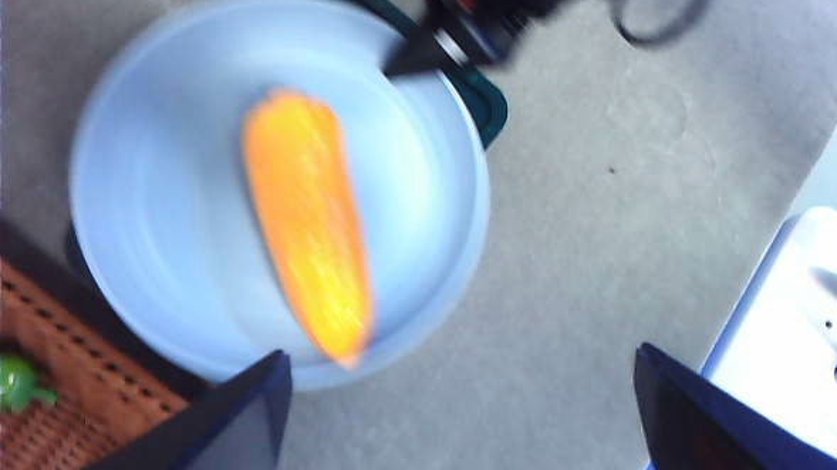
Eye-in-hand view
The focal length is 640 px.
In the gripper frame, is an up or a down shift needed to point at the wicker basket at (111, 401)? Down
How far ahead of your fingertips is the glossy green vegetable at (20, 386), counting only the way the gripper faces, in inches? 6.9 inches
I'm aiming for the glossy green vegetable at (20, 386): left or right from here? Left
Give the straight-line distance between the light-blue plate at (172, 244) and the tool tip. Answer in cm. 28.2 centimetres
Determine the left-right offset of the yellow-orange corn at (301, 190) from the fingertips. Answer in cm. 8.6 centimetres to the left
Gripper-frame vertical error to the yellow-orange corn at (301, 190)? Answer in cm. 3.7 centimetres down
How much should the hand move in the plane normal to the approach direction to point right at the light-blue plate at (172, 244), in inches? 6.4 inches to the left, then 2.8 inches down
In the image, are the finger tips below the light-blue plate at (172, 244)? Yes
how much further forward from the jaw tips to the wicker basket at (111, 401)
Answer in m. 0.177 metres
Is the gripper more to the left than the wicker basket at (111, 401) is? No
